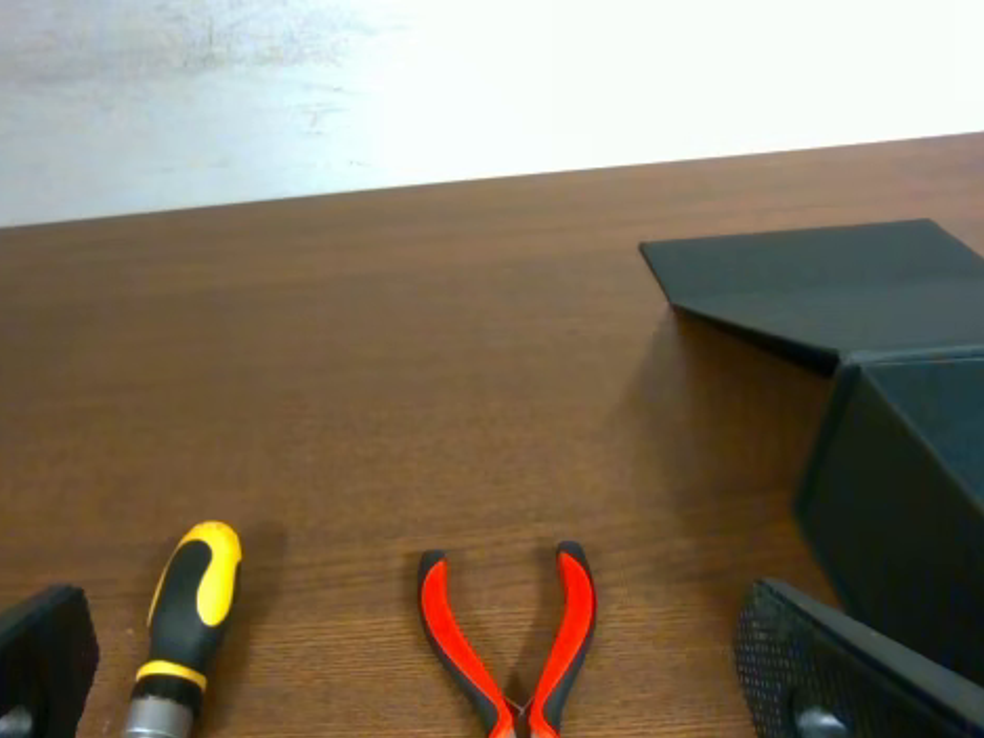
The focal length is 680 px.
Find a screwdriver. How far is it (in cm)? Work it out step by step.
Position in the image: (196, 588)
Opposite edges: (150, 631), (218, 648)
Span in pixels = √((218 - 150)² + (648 - 631)²) = 70 px
True span ≈ 2.4 cm
Distance from the camera = focal length · true span / span in pixels = 680 · 2.4 / 70 = 23.3 cm
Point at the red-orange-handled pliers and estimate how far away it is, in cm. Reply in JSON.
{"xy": [452, 648], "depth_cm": 24.4}
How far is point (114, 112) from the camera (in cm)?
56.1
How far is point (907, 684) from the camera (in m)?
0.06
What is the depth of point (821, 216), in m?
0.50
